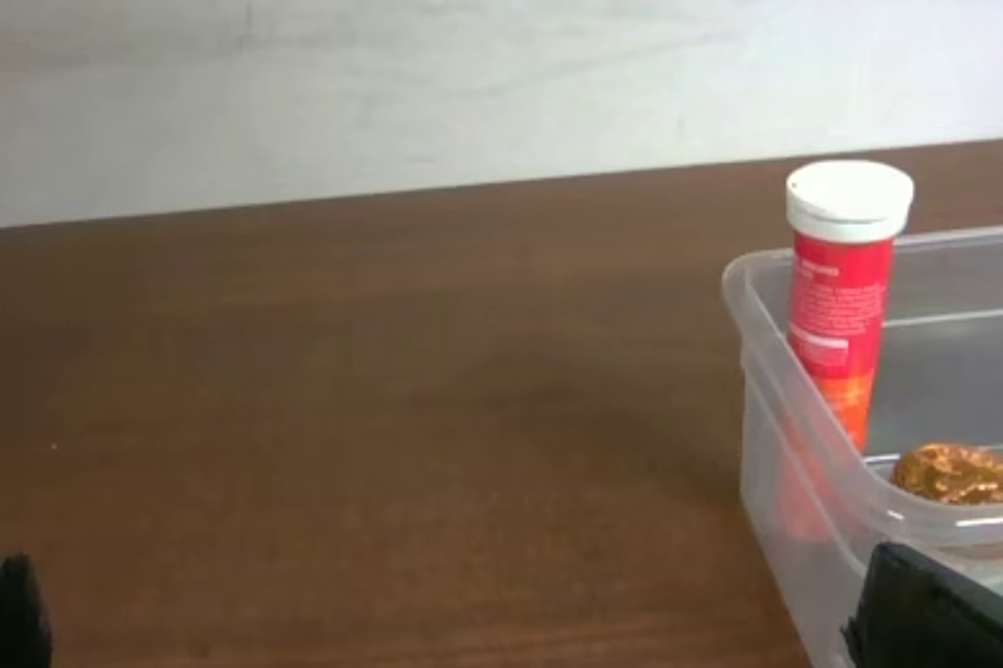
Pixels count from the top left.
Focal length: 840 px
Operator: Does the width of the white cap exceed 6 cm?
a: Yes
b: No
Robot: b
